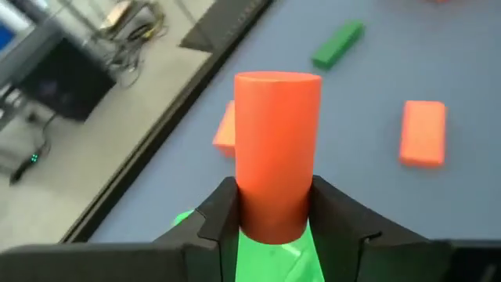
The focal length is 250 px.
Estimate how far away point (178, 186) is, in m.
0.313
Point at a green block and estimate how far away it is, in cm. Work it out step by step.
Location: (329, 53)
Edges: (317, 66), (360, 22)
Size in the image = √((360 - 317)² + (66 - 22)²) = 62 px
Real size ≈ 7.6 cm
Distance = focal length × real size / size in the image = 250 × 7.6 / 62 = 30.6 cm
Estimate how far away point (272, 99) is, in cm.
7.9
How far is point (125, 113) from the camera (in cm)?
193.8
